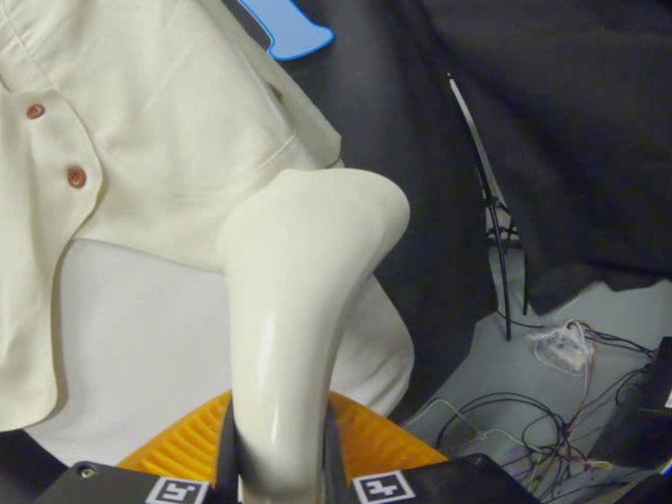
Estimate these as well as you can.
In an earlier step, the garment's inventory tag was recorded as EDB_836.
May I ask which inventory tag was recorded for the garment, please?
EDB_836
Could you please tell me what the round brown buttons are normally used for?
Fastening a garment
Next, the distance between the cream shirt at (50, 140) and point (77, 323).
~14 centimetres
Say the depth of the garment steamer at (291, 324).
Maybe 11 centimetres.
Which object lies further away from the lens, point (353, 437) or the cream shirt at (50, 140)?
Farther: the cream shirt at (50, 140)
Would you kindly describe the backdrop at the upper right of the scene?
Dark draped fabric
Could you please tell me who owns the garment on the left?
Sorry, I can't tell from the photo.
